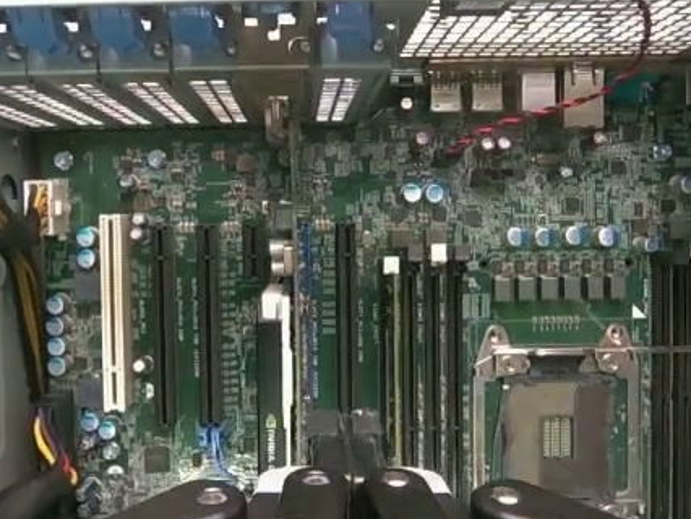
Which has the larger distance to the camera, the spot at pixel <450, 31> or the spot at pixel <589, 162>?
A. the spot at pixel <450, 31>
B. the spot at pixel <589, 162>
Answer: B. the spot at pixel <589, 162>
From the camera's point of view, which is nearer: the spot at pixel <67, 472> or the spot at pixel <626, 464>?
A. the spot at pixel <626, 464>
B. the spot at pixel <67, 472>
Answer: B. the spot at pixel <67, 472>
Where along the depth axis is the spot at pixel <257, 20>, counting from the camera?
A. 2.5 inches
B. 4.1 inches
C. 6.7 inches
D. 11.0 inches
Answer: C. 6.7 inches
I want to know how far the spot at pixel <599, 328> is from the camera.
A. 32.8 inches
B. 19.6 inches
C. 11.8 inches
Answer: C. 11.8 inches
